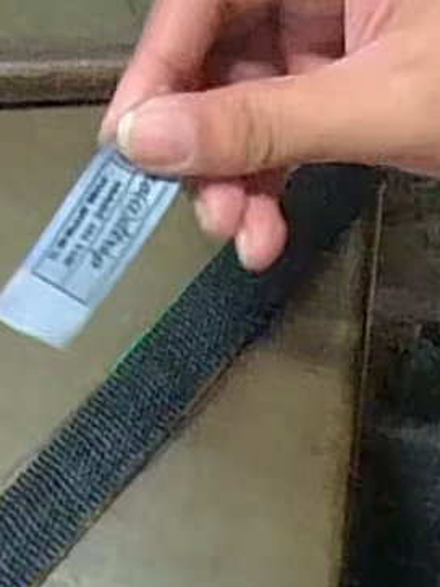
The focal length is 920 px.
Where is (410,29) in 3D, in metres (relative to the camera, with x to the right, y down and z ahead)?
(0.038, -0.054, 0.191)

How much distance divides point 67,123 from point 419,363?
8.99 inches

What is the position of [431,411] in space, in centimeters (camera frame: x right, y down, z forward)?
(9.9, 5.5, 45.6)

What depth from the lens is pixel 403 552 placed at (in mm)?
407

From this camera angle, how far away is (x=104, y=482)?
27.4 cm

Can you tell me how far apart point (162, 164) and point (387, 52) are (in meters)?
0.05

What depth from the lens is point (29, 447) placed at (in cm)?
28.0

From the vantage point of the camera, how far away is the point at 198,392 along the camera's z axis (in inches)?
11.32

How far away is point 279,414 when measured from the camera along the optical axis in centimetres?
28.5

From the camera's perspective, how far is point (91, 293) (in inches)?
7.96

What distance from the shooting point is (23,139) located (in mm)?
342

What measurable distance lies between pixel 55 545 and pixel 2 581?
0.058ft

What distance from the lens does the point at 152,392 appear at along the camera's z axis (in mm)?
286

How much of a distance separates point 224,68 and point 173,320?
0.10m

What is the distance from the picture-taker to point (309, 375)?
0.29 m

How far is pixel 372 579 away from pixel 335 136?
10.11 inches

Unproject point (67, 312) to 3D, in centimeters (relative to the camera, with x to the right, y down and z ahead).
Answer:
(-3.4, 0.4, 20.1)

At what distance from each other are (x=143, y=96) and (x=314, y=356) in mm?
125
